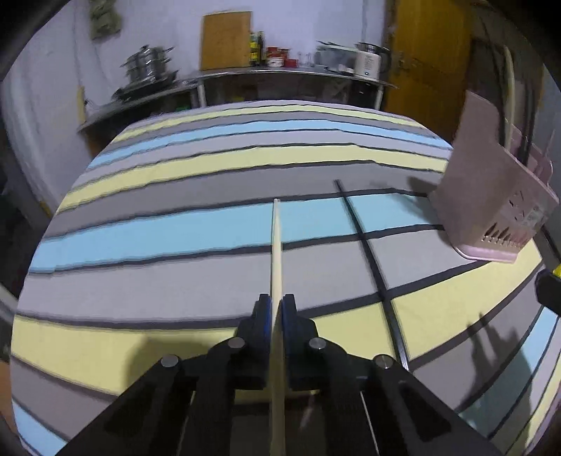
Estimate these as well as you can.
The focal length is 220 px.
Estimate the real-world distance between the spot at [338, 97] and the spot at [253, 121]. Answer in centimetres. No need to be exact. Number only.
130
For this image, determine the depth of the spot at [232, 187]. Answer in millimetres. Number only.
195
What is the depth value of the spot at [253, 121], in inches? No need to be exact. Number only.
12
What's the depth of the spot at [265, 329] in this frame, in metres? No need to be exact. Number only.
0.09
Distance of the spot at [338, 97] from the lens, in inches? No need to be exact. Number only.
48
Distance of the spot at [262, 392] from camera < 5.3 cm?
no
